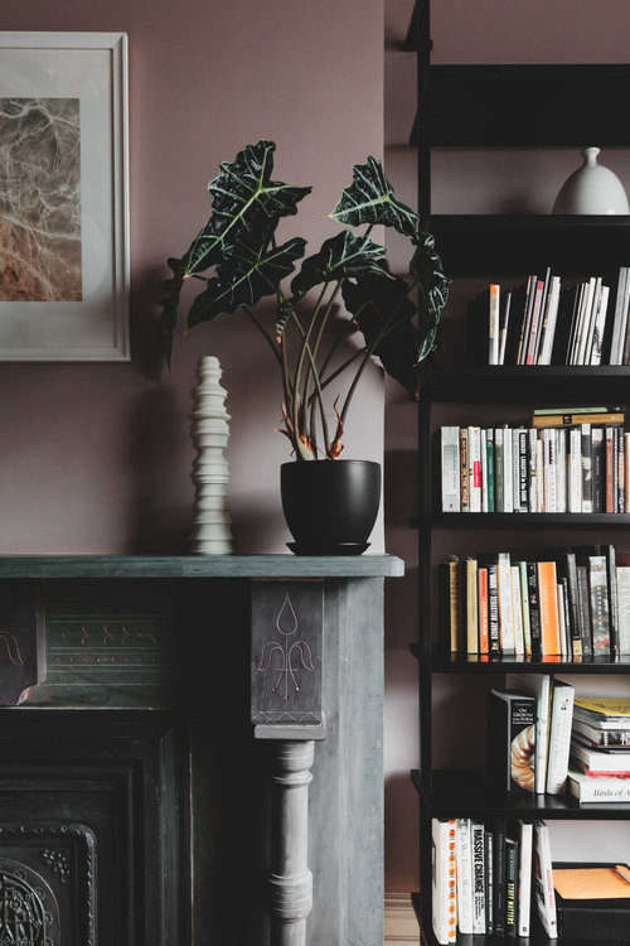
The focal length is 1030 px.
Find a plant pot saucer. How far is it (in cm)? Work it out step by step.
Pixel: (329, 549)
Opposite edges: (289, 548), (368, 548)
Size in the image = 368 - 289 = 79 px
Actual size ≈ 19.5 cm
Distance from the camera = focal length * actual size / size in the image = 1030 * 19.5 / 79 = 254.2 cm
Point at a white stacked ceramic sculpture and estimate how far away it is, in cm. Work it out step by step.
Pixel: (211, 462)
Opposite edges: (208, 356), (211, 553)
Size in the image = sqrt((211 - 208)^2 + (553 - 356)^2) = 197 px
Actual size ≈ 50.8 cm
Distance from the camera = focal length * actual size / size in the image = 1030 * 50.8 / 197 = 265.6 cm
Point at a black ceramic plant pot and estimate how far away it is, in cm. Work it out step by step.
Pixel: (330, 505)
Opposite edges: (290, 548), (371, 462)
Size in the image = sqrt((371 - 290)^2 + (548 - 462)^2) = 118 px
Actual size ≈ 28.8 cm
Distance from the camera = focal length * actual size / size in the image = 1030 * 28.8 / 118 = 251.4 cm
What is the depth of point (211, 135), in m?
2.879
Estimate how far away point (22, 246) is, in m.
2.873
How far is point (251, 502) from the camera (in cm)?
284.7
